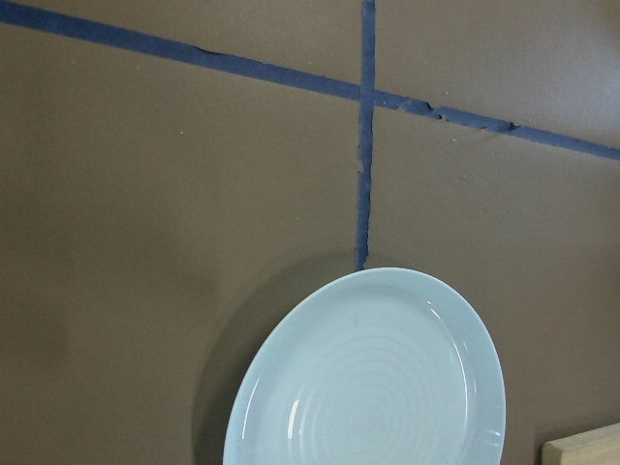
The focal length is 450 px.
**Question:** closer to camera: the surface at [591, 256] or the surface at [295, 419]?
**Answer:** the surface at [295, 419]

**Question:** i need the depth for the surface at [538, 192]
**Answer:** 34.3 centimeters

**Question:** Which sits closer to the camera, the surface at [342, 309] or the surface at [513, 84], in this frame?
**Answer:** the surface at [342, 309]

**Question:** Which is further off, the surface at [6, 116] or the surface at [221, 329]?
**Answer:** the surface at [221, 329]

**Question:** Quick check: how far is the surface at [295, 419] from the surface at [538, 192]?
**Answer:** 24.6 centimeters

